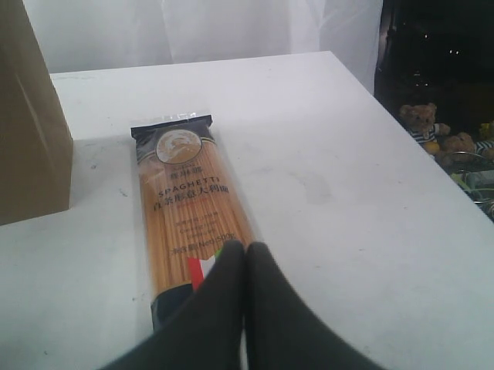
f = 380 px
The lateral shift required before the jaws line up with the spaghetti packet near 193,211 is 4.4 cm to the left.
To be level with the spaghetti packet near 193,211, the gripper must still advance 19.8 cm.
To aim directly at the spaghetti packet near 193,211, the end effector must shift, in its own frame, down.
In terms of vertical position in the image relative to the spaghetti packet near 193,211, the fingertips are further down.
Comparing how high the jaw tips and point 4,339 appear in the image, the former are higher.
